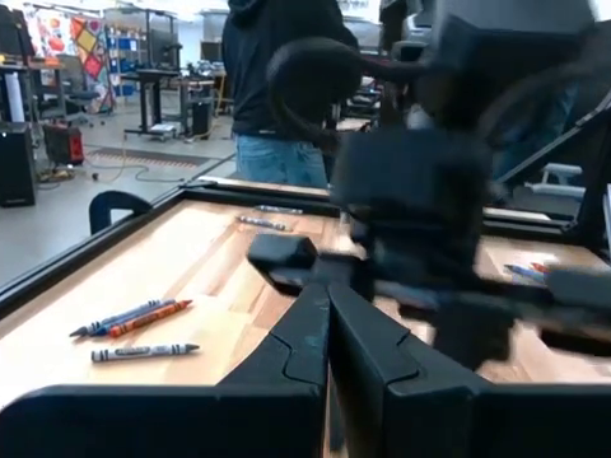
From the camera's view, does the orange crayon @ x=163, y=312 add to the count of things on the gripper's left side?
yes

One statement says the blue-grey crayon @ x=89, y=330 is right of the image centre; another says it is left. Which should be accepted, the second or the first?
the second

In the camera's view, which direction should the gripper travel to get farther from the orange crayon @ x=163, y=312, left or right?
right

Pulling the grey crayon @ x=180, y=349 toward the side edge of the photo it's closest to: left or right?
left

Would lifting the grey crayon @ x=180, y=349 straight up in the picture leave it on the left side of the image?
yes

